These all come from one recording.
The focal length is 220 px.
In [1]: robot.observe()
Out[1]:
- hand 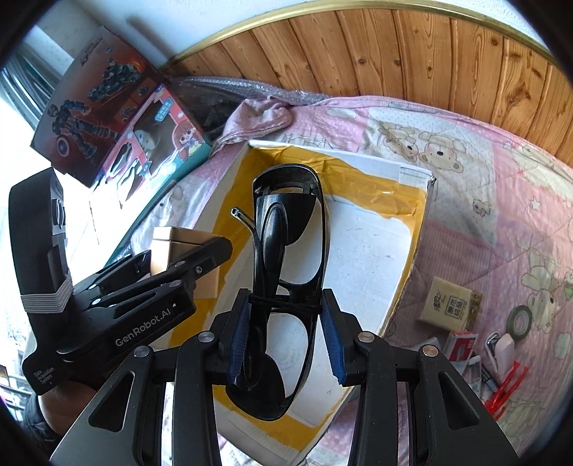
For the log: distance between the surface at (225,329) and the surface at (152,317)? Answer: 39mm
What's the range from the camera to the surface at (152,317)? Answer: 87mm
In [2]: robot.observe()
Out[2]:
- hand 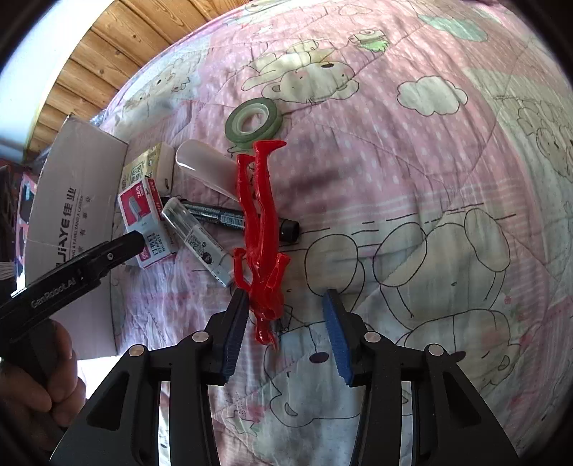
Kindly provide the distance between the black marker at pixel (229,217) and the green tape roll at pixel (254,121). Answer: 85mm
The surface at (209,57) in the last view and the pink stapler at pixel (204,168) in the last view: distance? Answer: 242mm
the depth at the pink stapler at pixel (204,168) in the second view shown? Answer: 133mm
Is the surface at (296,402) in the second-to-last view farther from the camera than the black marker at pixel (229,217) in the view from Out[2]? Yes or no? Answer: yes
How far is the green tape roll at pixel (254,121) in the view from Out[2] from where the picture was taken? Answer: 165mm
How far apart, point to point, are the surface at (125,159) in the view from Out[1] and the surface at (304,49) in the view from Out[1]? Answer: 530mm
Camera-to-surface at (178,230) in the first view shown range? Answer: 141mm
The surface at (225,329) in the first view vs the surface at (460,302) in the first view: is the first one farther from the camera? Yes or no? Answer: no
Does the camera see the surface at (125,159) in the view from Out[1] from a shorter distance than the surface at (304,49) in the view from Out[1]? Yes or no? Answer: no
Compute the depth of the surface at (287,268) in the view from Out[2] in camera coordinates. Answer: 134mm
